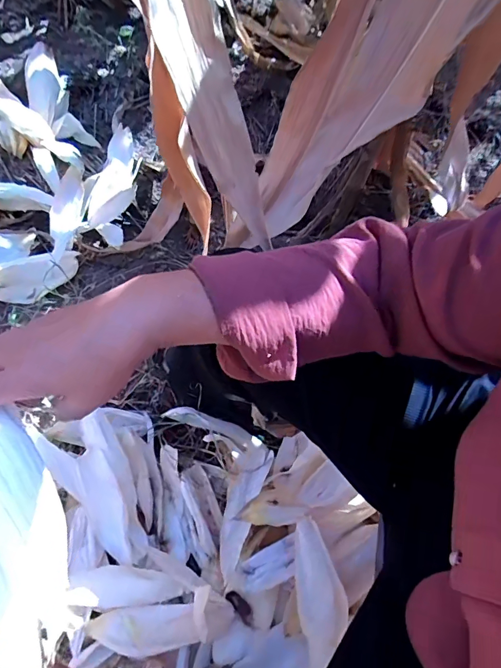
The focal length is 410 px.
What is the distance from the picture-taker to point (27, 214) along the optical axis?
0.916 meters

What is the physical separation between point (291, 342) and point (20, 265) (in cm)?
67.6

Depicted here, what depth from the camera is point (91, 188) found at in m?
0.845

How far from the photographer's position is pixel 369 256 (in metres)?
0.319

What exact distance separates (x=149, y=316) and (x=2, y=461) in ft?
0.441

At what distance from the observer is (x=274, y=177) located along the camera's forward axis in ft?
1.710

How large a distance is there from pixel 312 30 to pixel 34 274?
2.637 ft

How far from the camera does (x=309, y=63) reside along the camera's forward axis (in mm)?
441

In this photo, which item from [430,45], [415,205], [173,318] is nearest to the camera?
[173,318]

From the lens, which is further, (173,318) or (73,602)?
(73,602)

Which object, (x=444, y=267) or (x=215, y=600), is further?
(x=215, y=600)

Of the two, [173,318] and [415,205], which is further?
[415,205]

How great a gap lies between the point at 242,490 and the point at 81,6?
1.182 metres

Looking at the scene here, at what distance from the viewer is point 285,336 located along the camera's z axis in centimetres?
30.0

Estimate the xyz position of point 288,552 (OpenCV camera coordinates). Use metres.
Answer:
(0.056, 0.329, 0.626)

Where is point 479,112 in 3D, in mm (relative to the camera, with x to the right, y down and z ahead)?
(534, -517, 983)

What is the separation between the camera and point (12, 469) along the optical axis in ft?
0.866

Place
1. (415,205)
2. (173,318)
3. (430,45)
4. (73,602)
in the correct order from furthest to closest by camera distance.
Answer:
(415,205), (73,602), (430,45), (173,318)

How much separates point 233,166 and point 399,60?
203mm

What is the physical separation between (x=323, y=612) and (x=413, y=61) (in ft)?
2.242

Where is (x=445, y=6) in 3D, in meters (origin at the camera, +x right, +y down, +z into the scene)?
(0.175, -0.293, 0.376)

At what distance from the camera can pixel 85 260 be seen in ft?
2.758

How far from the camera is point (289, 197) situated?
0.512 meters
